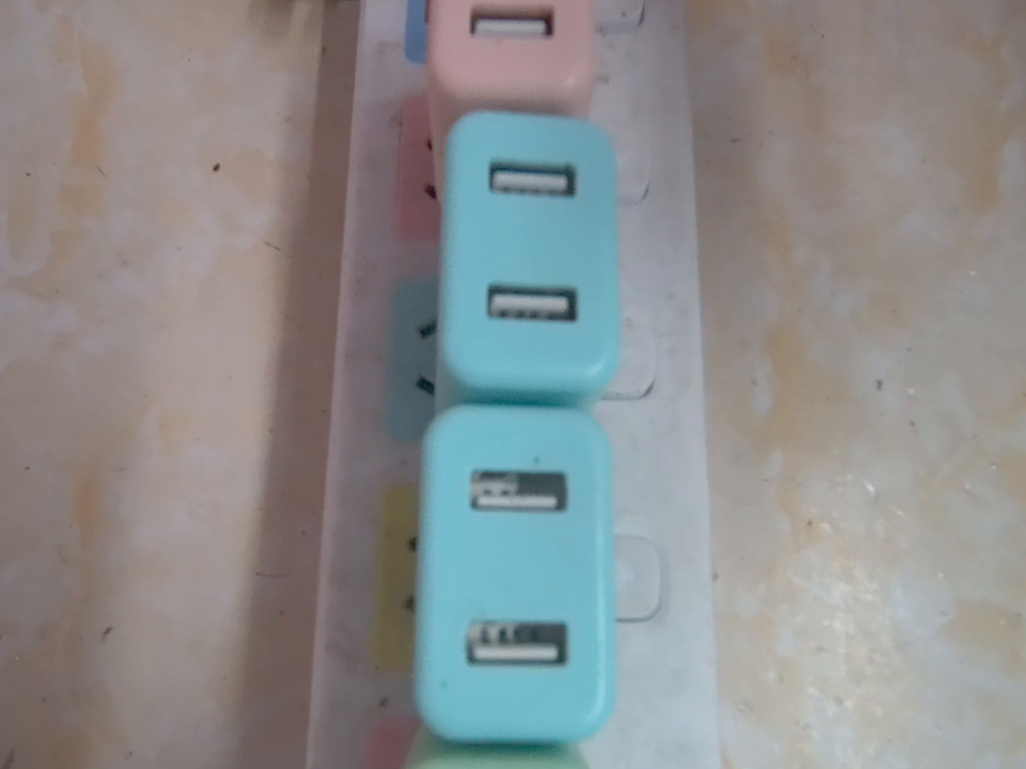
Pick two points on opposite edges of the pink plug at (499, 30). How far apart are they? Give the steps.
Real span: about 2.5 cm
Edges: (429, 30), (594, 30)
Span in the image = 594 - 429 = 165 px
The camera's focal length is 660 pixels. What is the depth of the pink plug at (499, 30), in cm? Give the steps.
Distance from the camera = focal length * real span / span in the image = 660 * 2.5 / 165 = 10.0 cm
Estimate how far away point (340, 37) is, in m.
0.188
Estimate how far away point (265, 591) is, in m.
0.157
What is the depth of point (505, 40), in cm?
9.9
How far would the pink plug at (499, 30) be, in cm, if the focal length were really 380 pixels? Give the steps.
Distance from the camera = focal length * real span / span in the image = 380 * 2.5 / 165 = 5.8 cm
